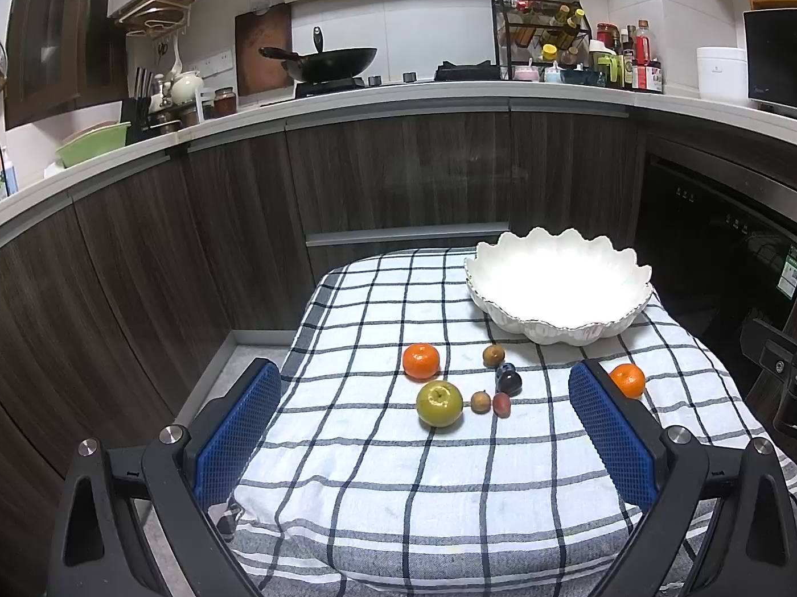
Q1. Which side of centre would the spice rack near column 534, row 12 appear on in a copy of this photo wrongly mirrored left-to-right twice, left or right?
A1. Right.

Q2. If a depth image from this camera shows near things brighter, would the wok appear darker than the green apple?
A2. Yes.

Q3. In a camera frame with z pointing forward, is the z-offset from the wok to the green apple positive or negative?
A3. Negative.

